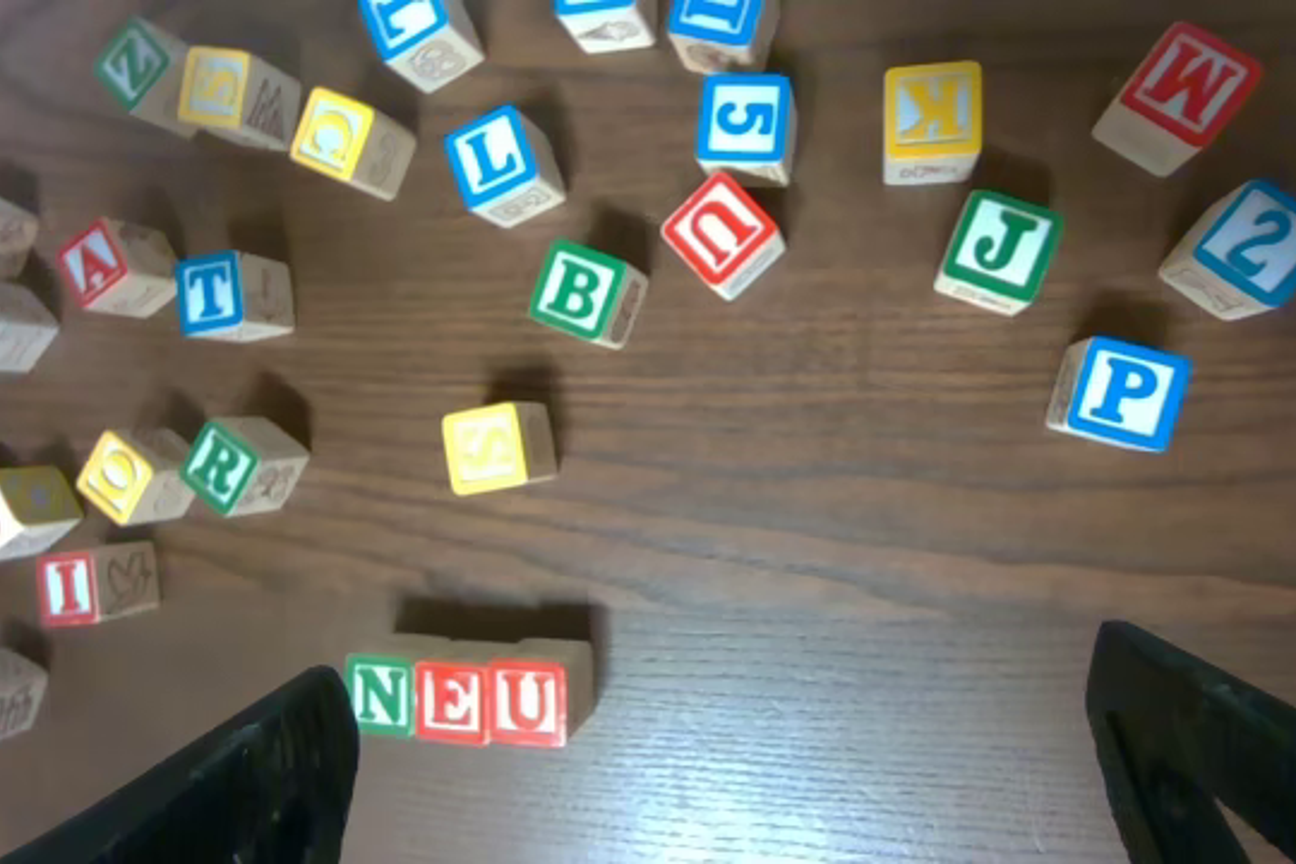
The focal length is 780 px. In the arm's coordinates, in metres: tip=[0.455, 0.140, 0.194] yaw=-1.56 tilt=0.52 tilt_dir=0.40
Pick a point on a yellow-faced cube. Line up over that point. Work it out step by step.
Yellow-faced cube: at (498, 435)
Spot straight below the gripper: (811, 547)
Offset right in the picture ≈ -0.112 m
Offset up in the picture ≈ 0.041 m
Picture right, in the arm's axes = (cos(yaw), sin(yaw)) = (cos(-1.56), sin(-1.56)) = (0.011, -1.000)
Picture up, in the arm's axes = (-sin(yaw), cos(yaw)) = (1.000, 0.011)
Move = offset right × picture right + offset up × picture up = -0.112 × (0.011, -1.000) + 0.041 × (1.000, 0.011) = (0.040, 0.112) m
Target = tip + move = (0.455, 0.140) + (0.040, 0.112) = (0.495, 0.252) m
Distance to move = √(0.040² + 0.112²) = 0.119 m
Lined up before the move (within 0.02 m)? 0.119 ≥ 0.02, so no
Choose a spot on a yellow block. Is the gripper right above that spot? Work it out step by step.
Yellow block: at (930, 92)
Spot straight below the gripper: (811, 547)
Offset right in the picture ≈ 0.041 m
Offset up in the picture ≈ 0.152 m
Picture right, in the arm's axes = (cos(yaw), sin(yaw)) = (cos(-1.56), sin(-1.56)) = (0.011, -1.000)
Picture up, in the arm's axes = (-sin(yaw), cos(yaw)) = (1.000, 0.011)
Move = offset right × picture right + offset up × picture up = 0.041 × (0.011, -1.000) + 0.152 × (1.000, 0.011) = (0.152, -0.039) m
Target = tip + move = (0.455, 0.140) + (0.152, -0.039) = (0.607, 0.101) m
Distance to move = √(0.152² + (-0.039)²) = 0.157 m
Lined up (within 0.02 m)? 0.157 ≥ 0.02, so no
